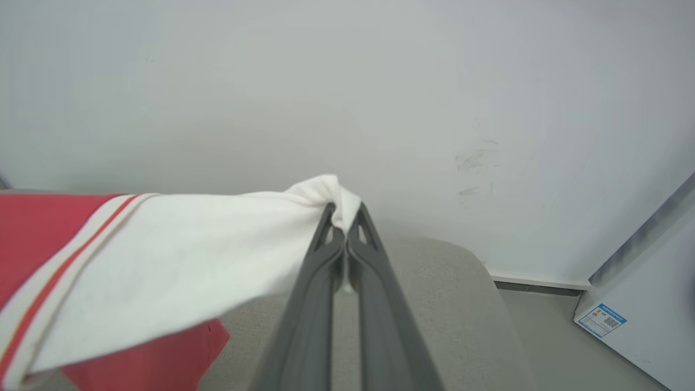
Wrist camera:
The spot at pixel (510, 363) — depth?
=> Roughly 39.8cm
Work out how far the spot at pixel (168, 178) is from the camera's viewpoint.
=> Roughly 73.2cm
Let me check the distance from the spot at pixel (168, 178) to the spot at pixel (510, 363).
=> Roughly 84.5cm
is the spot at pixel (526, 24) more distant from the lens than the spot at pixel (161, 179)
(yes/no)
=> No
